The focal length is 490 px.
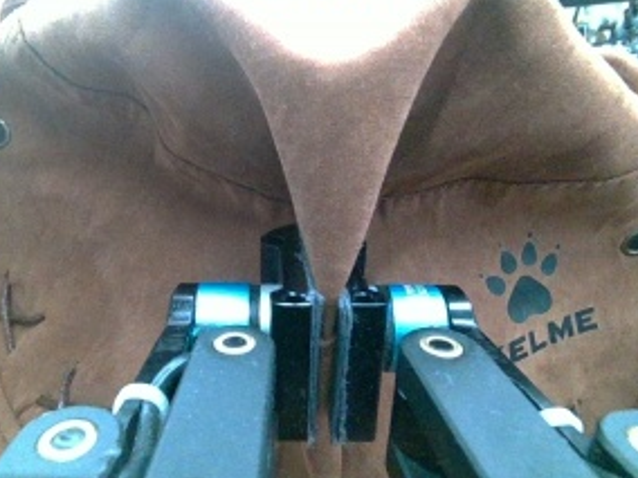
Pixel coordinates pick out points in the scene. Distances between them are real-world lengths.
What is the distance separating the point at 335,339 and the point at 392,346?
0.012 m

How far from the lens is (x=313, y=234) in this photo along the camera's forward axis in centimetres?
9.3

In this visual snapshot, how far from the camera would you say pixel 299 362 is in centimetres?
8.9

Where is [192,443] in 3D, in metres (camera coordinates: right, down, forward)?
(-0.015, 0.024, 0.054)

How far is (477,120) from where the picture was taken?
5.00 inches

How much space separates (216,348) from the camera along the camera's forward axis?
7.3 cm

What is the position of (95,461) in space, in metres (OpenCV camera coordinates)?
(-0.025, 0.025, 0.051)

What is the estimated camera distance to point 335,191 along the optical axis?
91mm

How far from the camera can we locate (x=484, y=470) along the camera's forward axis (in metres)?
0.055

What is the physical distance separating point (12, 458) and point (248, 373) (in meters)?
0.030

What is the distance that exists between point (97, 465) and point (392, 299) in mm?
56

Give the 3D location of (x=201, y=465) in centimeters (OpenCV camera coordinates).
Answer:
(-1.3, 2.5, 5.1)

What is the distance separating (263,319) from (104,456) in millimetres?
39

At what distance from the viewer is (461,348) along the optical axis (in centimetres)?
7.8

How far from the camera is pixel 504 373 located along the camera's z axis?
0.238 feet

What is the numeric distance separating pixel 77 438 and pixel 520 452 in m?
0.051

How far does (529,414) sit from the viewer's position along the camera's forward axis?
2.53 inches
